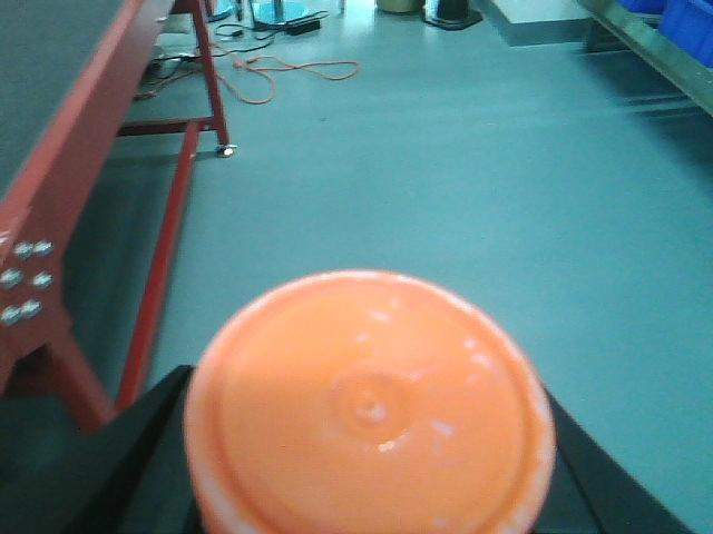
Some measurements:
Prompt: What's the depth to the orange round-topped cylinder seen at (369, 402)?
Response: Approx. 3.7in.

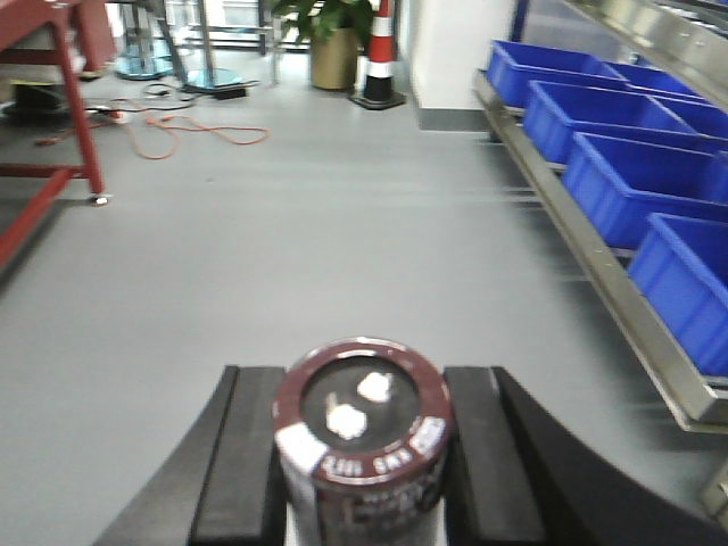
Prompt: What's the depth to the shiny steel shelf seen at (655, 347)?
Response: Approx. 49.1in.

